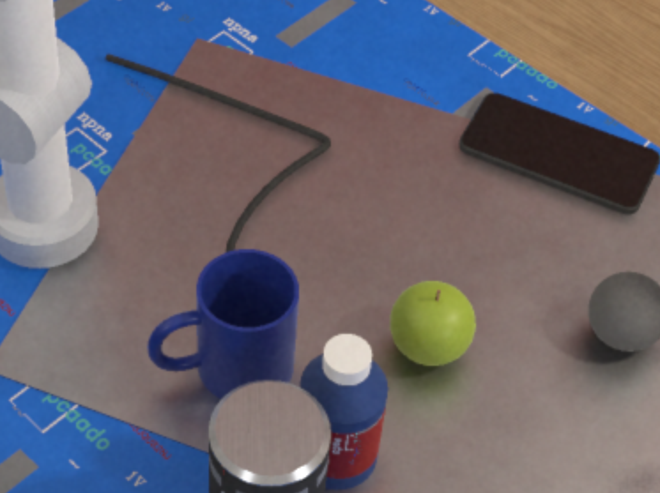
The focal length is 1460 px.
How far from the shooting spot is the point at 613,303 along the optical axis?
1039 millimetres

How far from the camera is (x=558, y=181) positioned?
1164 mm

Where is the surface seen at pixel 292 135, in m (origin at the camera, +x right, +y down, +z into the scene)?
(-0.030, -0.091, 1.190)

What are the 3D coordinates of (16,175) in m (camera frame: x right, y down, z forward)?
(-0.224, -0.050, 1.032)

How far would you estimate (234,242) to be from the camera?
1108mm

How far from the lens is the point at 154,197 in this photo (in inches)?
44.86

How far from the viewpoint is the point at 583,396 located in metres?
1.048

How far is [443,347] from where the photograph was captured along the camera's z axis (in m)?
1.020

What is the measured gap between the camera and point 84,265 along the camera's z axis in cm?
109.2

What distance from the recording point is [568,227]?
1.146m

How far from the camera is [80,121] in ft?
3.900
